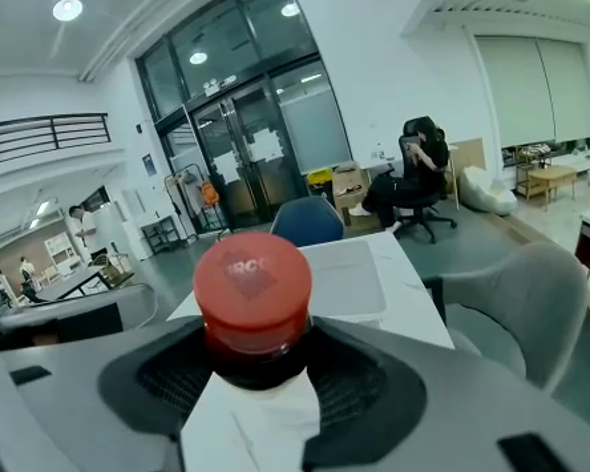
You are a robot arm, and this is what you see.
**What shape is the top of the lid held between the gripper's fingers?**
Round, like a disc

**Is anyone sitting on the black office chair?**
Yes, a person in dark clothes is sitting on it.

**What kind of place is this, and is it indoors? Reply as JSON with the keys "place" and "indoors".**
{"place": "a large open room with tables and chairs", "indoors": true}

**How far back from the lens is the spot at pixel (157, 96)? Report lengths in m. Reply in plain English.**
Maybe 2.97 m.

